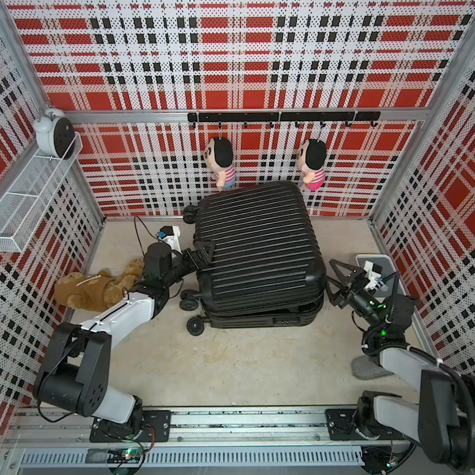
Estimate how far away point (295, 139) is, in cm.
101.3
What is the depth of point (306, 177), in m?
1.004
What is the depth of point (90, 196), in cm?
115.6
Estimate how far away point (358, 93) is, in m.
0.885
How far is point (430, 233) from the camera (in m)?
0.949
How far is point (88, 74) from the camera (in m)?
0.837
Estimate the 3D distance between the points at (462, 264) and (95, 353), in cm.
95.9
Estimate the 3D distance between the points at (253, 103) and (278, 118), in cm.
9.2
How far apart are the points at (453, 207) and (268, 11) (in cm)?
74.8
